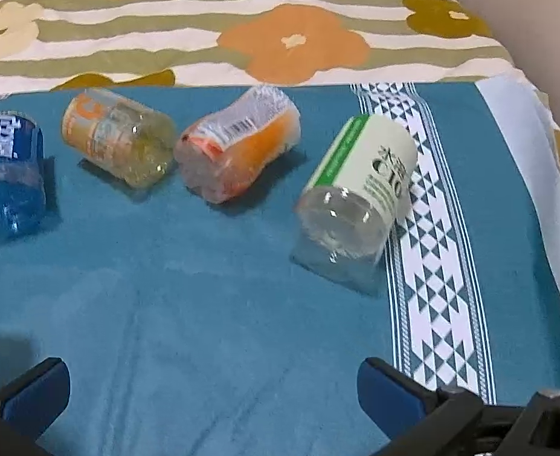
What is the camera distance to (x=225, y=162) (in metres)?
0.294

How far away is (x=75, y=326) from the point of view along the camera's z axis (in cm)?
26.8

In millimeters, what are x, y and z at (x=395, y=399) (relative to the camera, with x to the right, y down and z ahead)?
(32, 44, 109)

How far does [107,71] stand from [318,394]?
0.717 meters

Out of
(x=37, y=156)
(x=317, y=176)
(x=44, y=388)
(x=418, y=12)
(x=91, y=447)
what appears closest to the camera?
(x=44, y=388)

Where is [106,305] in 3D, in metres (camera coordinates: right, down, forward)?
(-0.114, 0.051, 0.279)

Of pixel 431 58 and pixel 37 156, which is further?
pixel 431 58

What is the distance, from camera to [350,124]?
31.2 centimetres

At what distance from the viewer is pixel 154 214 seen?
12.75 inches

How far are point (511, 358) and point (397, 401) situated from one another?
8.00 inches

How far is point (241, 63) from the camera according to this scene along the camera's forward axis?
76.7 cm

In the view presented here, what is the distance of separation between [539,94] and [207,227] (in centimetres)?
68.4

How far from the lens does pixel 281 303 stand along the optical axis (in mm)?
286

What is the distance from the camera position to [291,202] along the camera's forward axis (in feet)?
1.097

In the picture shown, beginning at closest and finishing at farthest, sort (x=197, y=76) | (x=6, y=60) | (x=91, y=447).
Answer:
(x=91, y=447), (x=197, y=76), (x=6, y=60)

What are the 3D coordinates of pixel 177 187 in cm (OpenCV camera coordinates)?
(-7.8, -3.1, 33.8)

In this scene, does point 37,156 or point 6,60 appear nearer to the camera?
point 37,156

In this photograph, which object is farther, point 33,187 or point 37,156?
point 37,156

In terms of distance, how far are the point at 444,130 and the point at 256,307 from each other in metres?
0.248

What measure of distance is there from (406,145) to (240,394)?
19.6cm

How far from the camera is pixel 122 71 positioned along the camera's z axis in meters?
0.749

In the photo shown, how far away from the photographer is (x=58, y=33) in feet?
2.738

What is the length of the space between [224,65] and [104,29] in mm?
311
